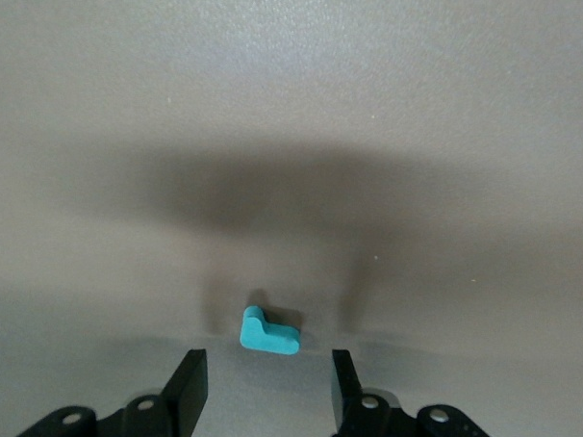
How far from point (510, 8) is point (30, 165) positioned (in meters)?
0.175

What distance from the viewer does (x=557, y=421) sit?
0.180 metres

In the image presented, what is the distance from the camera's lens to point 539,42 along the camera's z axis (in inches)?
4.92

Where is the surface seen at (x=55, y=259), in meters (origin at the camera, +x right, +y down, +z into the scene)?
(-0.096, 0.017, 0.150)

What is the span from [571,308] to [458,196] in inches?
2.98

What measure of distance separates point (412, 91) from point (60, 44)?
0.120 meters

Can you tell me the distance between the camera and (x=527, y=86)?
0.129 m

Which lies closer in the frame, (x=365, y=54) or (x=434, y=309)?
(x=365, y=54)

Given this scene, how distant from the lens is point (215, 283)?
15.4cm

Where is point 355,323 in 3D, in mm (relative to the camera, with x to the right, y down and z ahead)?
(28, 46, 161)

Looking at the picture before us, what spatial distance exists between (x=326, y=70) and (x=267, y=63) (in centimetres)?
2.0

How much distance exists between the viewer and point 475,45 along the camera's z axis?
0.125m

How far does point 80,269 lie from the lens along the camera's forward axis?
15.2 cm

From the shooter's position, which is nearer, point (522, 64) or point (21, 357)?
point (522, 64)

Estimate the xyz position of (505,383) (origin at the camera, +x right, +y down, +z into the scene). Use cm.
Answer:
(10.1, 7.8, 17.2)

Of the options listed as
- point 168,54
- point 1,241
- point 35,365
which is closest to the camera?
point 168,54

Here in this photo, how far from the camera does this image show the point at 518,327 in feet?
0.531

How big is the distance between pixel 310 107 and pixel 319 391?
128mm

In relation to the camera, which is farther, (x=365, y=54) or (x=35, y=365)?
(x=35, y=365)

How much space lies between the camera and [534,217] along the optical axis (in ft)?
0.475

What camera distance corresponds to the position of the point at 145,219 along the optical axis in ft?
0.475

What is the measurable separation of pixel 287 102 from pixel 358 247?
0.062 meters

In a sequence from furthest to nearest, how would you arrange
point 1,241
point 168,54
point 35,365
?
1. point 35,365
2. point 1,241
3. point 168,54
